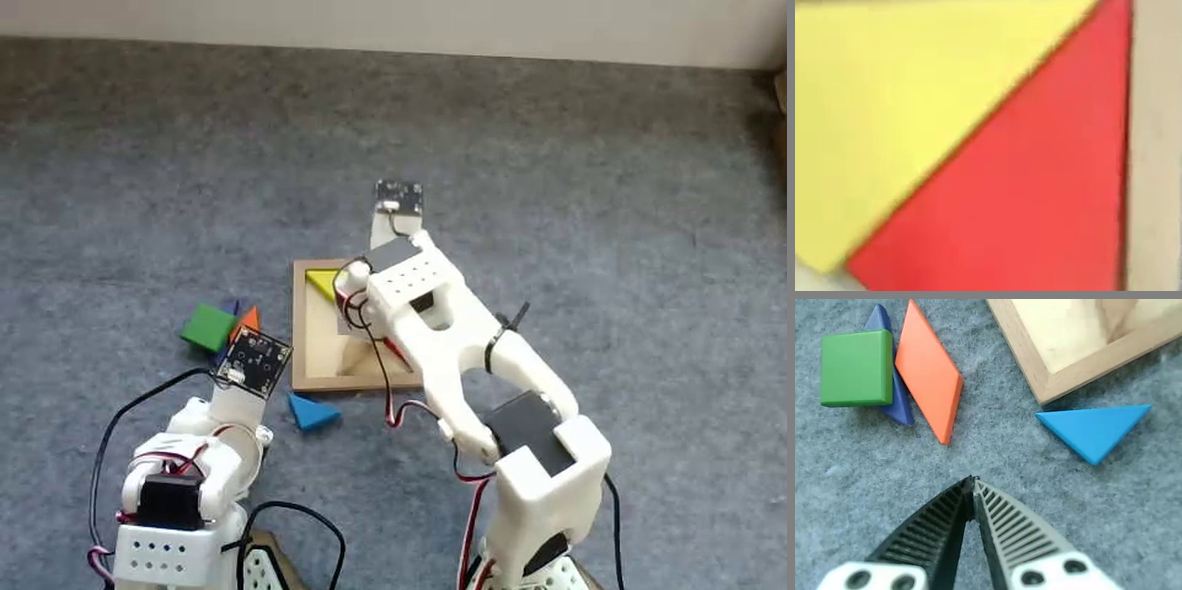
Q1. What's the distance from my viewpoint to the red triangle at pixel [1030, 251]?
[a] 20 centimeters [b] 11 centimeters
A1. [b]

Q2. How far back from the lens is the yellow triangle at pixel [813, 91]?
[a] 6 centimeters [b] 11 centimeters
A2. [b]

Q3. Could you estimate how far the square wooden tray at pixel [1159, 235] is from the camera?
[a] 25 centimeters [b] 11 centimeters [c] 17 centimeters
A3. [b]

Q4. Distance of the red triangle at pixel [1030, 251] relative to the square wooden tray at pixel [1159, 235]?
[a] 1 centimeter [b] 2 centimeters [c] 4 centimeters
A4. [b]

